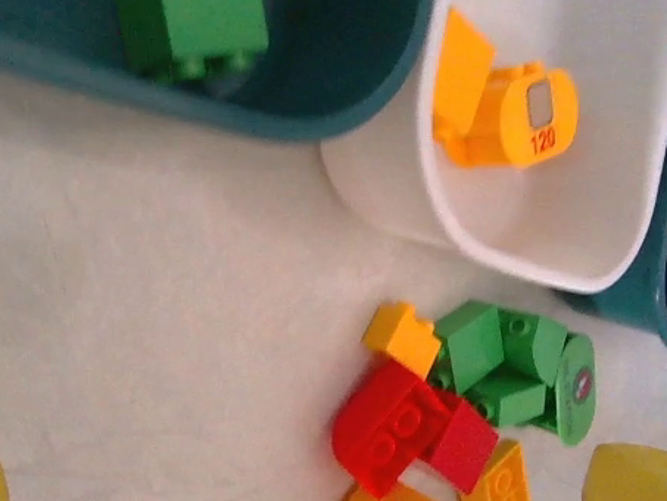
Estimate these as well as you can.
**Question:** Taking 20 inches as the threshold, is the spot at (x=613, y=46) beyond it from the camera?
**Answer:** no

**Question:** Which one is farther, camera-wise: the spot at (x=389, y=335) or the spot at (x=617, y=479)?
**Answer:** The spot at (x=389, y=335) sits farther back.

**Question:** The spot at (x=379, y=193) or the spot at (x=398, y=361): which one is farther away from the camera?
**Answer:** It's the spot at (x=398, y=361).

**Question:** distance camera the spot at (x=413, y=485)
Use inches.
**Answer:** Looks like 11.2 inches.

**Question:** Where along the depth axis is the spot at (x=538, y=417), counting from the camera? Use inches.
**Answer:** 12.6 inches or so.

